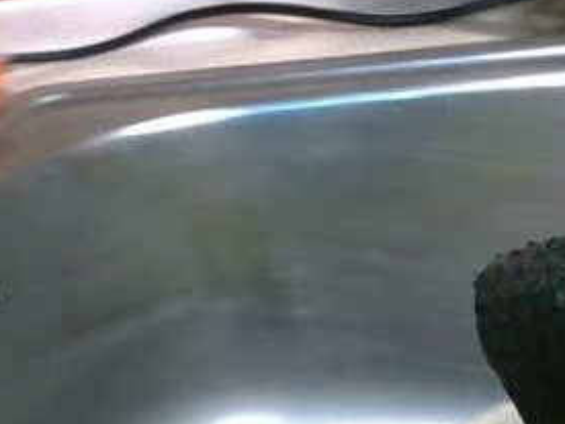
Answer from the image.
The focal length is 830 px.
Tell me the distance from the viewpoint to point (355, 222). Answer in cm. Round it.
35cm
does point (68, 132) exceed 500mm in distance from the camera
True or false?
false
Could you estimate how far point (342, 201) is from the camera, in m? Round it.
0.35m
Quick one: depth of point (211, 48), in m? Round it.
0.41m
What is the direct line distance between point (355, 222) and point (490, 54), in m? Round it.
0.09m
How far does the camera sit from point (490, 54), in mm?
325mm
